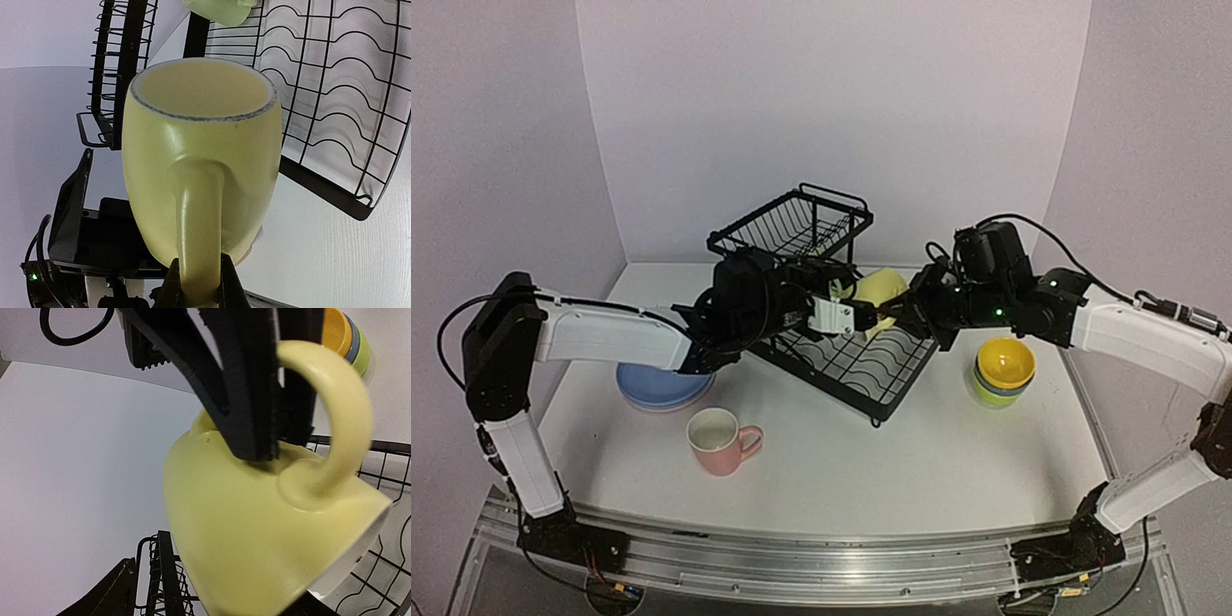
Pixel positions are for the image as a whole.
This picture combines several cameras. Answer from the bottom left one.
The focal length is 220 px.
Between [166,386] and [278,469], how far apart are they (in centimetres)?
72.5

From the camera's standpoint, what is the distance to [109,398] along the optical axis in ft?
2.091

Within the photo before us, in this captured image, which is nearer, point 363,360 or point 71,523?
point 363,360

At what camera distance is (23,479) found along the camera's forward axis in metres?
0.455

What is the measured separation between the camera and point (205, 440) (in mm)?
92

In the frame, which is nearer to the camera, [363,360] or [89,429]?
[363,360]

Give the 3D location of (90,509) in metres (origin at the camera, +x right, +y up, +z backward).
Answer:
(-0.272, -0.127, -0.490)

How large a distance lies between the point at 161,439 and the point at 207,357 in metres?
0.579

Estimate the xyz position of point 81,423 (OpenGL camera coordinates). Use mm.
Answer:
(-348, 103, -575)

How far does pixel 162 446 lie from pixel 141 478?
117 mm

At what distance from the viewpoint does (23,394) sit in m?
0.546

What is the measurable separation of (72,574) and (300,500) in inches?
21.78

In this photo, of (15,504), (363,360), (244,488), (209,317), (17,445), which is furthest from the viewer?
(17,445)

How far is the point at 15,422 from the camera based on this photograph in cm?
50.3

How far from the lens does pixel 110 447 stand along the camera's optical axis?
22.59 inches

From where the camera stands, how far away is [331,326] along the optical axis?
9.83 inches

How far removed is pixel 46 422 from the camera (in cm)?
54.0
